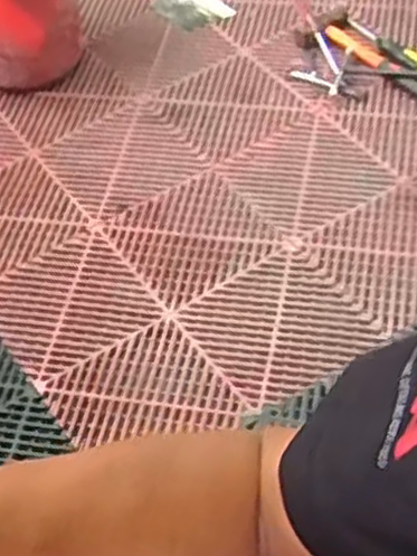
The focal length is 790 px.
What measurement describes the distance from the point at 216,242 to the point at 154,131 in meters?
0.260

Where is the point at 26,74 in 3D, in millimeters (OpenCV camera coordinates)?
(-297, -322, 1358)

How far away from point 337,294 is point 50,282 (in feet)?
1.274

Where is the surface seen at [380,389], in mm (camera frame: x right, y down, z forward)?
(73, 48, 332)

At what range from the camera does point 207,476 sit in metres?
0.317

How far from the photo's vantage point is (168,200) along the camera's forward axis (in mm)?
1181

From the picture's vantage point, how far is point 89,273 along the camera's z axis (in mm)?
1103

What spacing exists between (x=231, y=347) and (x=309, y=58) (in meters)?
0.594

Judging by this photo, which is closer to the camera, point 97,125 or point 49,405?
point 49,405

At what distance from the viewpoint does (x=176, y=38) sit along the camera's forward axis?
146.8 cm

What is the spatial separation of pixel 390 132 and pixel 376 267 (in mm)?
291

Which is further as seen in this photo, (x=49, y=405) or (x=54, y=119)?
(x=54, y=119)

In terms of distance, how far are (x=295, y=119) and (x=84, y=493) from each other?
1059 mm

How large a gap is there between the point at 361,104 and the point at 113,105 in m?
0.393

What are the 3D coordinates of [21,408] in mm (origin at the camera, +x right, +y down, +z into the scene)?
(-230, 161, 956)

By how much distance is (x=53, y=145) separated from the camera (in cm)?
127.7

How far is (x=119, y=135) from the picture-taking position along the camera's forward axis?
4.206 ft

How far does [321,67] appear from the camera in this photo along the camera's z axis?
53.33 inches

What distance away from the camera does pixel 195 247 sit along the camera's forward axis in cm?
111.5

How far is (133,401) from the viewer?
94.9 cm
